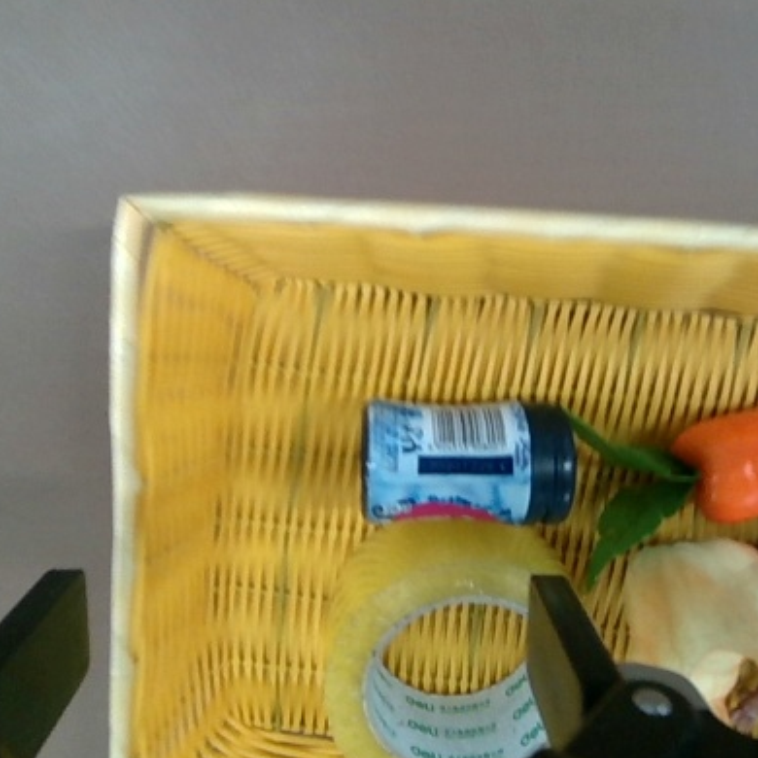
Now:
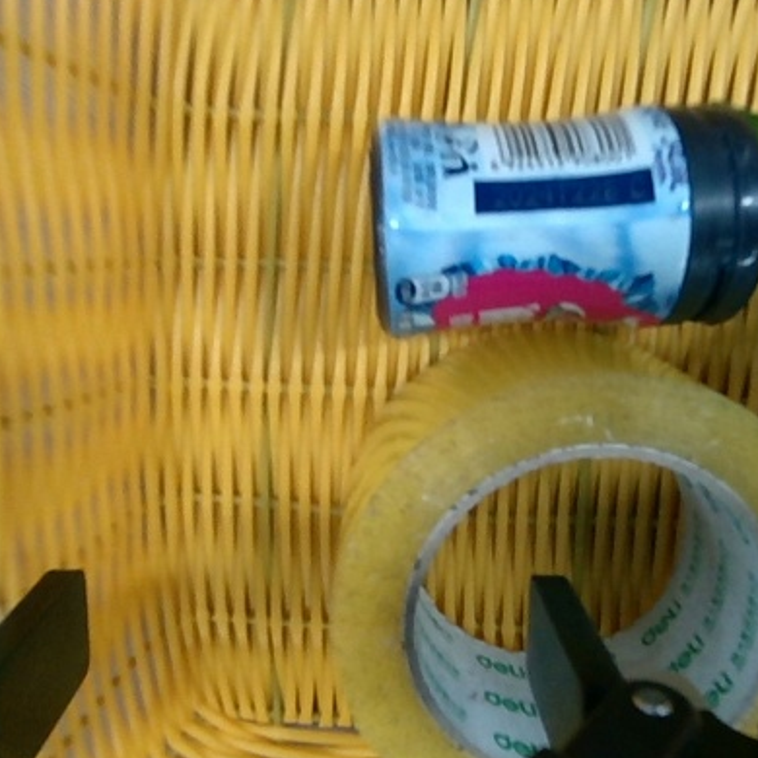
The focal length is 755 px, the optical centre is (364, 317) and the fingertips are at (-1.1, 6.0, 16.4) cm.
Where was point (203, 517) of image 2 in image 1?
[241, 600]
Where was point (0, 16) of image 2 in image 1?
[167, 347]
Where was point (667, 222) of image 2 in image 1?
[518, 486]
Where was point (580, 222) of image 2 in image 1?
[473, 481]
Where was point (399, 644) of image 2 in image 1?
[360, 696]
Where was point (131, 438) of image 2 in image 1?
[203, 555]
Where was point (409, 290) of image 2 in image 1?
[379, 509]
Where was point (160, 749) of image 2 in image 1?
[204, 744]
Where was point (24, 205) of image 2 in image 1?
[166, 441]
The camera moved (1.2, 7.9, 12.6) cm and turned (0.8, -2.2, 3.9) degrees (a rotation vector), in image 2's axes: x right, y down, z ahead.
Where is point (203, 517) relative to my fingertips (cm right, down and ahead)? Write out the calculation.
Match in image 1: (241, 600)
Lens distortion: small
Without the rotation = (241, 600) rotated by (-0.8, 2.2, -3.9) degrees = (290, 617)
Disparity in y = 617 - 517 = 100 px
Pixels from centre = 617 - 317 = 300 px
Depth = (focal length · move down - pixels from centre · move ahead) / disparity = (755 · 7.9 - 300 · 12.6) / 100 = (5964.5 - 3780) / 100 = 2184.5 / 100 = 21.8 cm
Right of the camera = (x - centre x) · depth / focal length = (203 - 364) · 21.8 / 755 = -4.6 cm
Down from the camera = (y - centre y) · depth / focal length = (517 - 317) · 21.8 / 755 = 5.8 cm
From the fingertips = (right, down, depth) - fingertips = (-4.6, 5.8, 21.8) - (-1.1, 6.0, 16.4) = (-3.5, -0.2, 5.4) cm
Between the fingers? no
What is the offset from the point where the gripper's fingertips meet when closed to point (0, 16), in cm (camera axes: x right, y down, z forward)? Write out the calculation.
Match in image 1: (167, 347)
Lens distortion: small
Without the rotation = (167, 347) rotated by (-0.8, 2.2, -3.9) degrees = (200, 369)
Disparity in y = 369 - 16 = 353 px
Pixels from centre = 369 - 317 = 52 px
Depth = (focal length · move down - pixels from centre · move ahead) / disparity = (755 · 7.9 - 52 · 12.6) / 353 = (5964.5 - 655.2) / 353 = 5309.3 / 353 = 15.0 cm
Right of the camera = (x - centre x) · depth / focal length = (0 - 364) · 15.0 / 755 = -7.2 cm
Down from the camera = (y - centre y) · depth / focal length = (16 - 317) · 15.0 / 755 = -6.0 cm
From the fingertips = (right, down, depth) - fingertips = (-7.2, -6.0, 15.0) - (-1.1, 6.0, 16.4) = (-6.1, -12.0, -1.4) cm
Between the fingers? no
